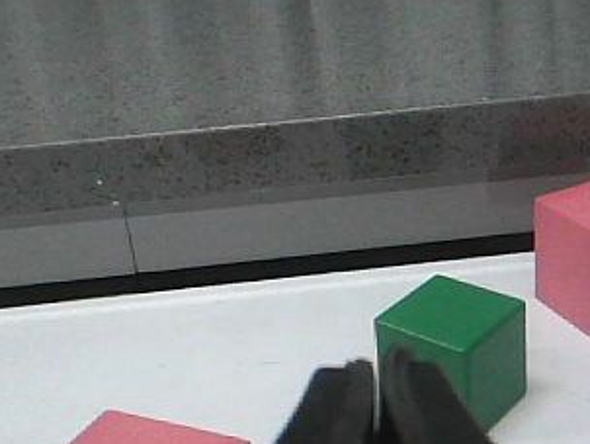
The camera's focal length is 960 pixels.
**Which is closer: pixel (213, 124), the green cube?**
The green cube

